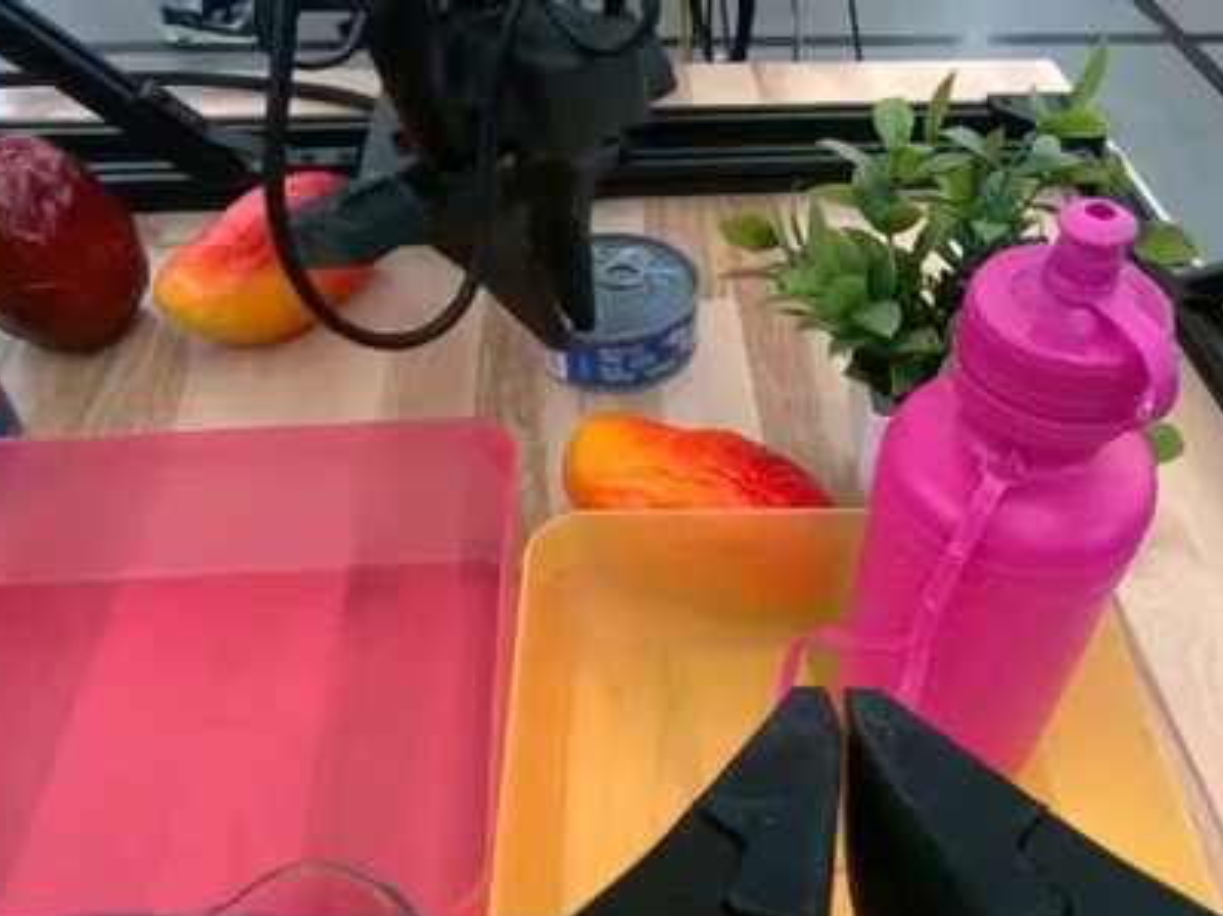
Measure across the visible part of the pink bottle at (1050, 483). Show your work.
Real size ≈ 7.0 cm
Opposite edges: (900, 406), (1145, 532)
Size in the image = sqrt((1145 - 900)^2 + (532 - 406)^2) = 276 px
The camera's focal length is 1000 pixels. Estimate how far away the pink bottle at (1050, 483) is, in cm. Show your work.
Distance from the camera = focal length * real size / size in the image = 1000 * 7.0 / 276 = 25.4 cm
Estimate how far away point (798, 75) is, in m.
0.695
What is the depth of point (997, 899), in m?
0.062
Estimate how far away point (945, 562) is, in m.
0.247
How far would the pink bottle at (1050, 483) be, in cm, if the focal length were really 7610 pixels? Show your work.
Distance from the camera = focal length * real size / size in the image = 7610 * 7.0 / 276 = 193.0 cm
